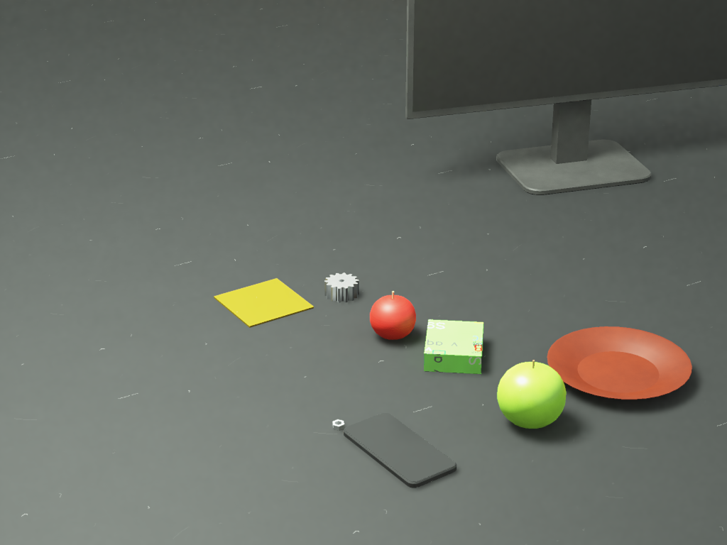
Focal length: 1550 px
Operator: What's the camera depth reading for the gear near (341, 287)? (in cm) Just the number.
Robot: 213
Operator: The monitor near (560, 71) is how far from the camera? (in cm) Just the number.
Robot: 246
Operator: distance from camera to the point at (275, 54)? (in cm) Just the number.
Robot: 305
